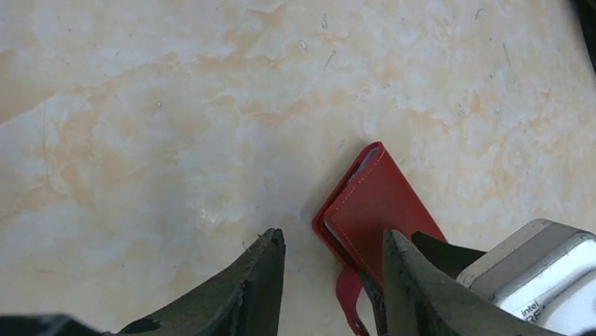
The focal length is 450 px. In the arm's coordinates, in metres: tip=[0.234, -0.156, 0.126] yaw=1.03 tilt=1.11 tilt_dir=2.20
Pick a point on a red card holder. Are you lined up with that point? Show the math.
Red card holder: at (372, 205)
Spot straight below the gripper: (198, 235)
Error right in the image: about 0.112 m
Error up in the image: about 0.019 m
Image right, in the arm's axes = (cos(yaw), sin(yaw)) = (cos(1.03), sin(1.03)) = (0.515, 0.857)
Image up, in the arm's axes = (-sin(yaw), cos(yaw)) = (-0.857, 0.515)
Move = error right * image right + error up * image up = 0.112 * (0.515, 0.857) + 0.019 * (-0.857, 0.515) = (0.041, 0.106) m
Goal = tip + move = (0.234, -0.156) + (0.041, 0.106) = (0.275, -0.050) m
Distance to move = sqrt(0.041^2 + 0.106^2) = 0.114 m
Lined up (within 0.02 m)? 0.114 >= 0.02, so no
